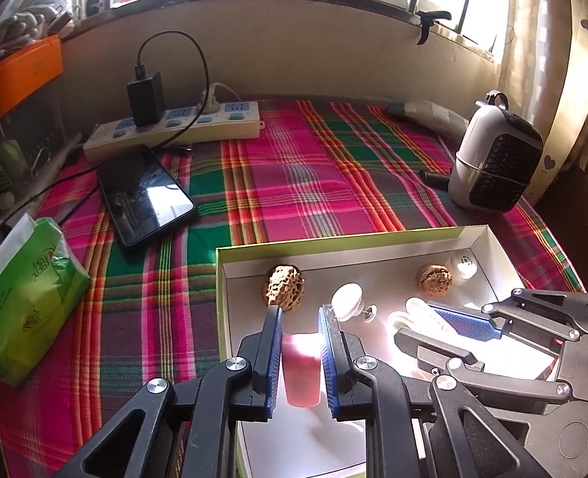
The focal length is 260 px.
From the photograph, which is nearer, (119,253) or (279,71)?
(119,253)

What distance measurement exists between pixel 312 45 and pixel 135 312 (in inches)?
18.42

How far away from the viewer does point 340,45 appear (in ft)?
1.214

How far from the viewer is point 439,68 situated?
16.29 inches

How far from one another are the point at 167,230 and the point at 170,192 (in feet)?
0.148

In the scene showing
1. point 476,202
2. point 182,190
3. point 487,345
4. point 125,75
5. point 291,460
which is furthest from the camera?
point 125,75

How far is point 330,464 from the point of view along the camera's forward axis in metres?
0.107

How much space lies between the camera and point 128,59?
28.9 cm

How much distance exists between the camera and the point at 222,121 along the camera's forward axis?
294 millimetres

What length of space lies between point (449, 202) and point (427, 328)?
204 mm

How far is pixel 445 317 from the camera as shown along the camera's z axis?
0.139 meters

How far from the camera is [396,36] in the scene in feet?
1.179

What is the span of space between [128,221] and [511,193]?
418 mm

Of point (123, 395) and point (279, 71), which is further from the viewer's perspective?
point (279, 71)

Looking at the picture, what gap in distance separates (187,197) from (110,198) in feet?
0.296

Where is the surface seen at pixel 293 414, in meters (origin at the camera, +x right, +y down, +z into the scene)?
(-0.001, 0.103, 0.127)

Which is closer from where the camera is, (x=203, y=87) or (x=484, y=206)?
(x=484, y=206)

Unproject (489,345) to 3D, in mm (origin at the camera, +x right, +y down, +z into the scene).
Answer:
(163, 88, 158)

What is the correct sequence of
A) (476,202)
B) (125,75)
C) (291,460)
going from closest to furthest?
1. (291,460)
2. (476,202)
3. (125,75)

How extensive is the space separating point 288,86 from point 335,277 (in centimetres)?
38.8

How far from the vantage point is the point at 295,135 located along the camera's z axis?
0.331m

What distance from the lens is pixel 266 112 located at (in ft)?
1.233

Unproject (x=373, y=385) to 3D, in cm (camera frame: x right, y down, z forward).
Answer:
(2.4, 4.4, 6.7)
